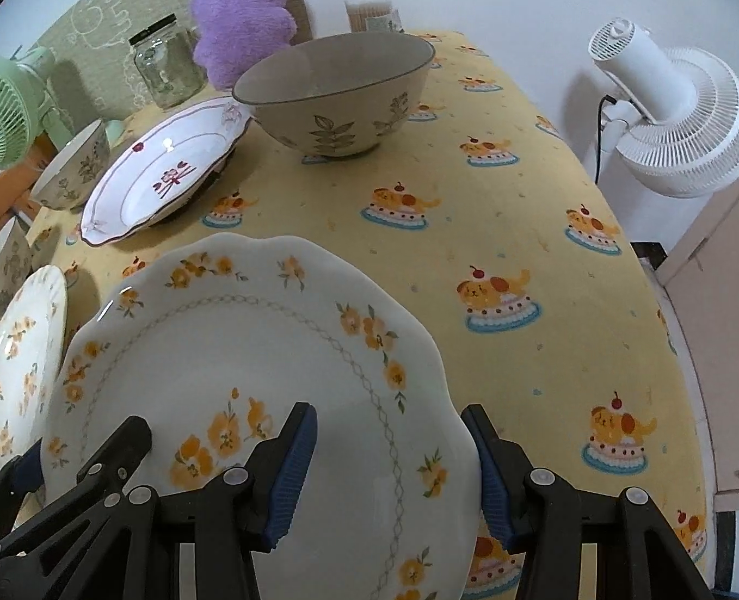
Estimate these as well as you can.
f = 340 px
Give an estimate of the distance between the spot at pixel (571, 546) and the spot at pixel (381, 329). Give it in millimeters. I get 88 mm.
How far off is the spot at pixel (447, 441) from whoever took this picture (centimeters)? 9.0 cm from the camera.
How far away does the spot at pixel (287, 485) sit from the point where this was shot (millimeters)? Close to 77 mm.
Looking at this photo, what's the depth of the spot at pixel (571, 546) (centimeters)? Close to 4.4 cm.
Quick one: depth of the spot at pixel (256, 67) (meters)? 0.185 m or so.
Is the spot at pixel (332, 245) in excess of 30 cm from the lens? no
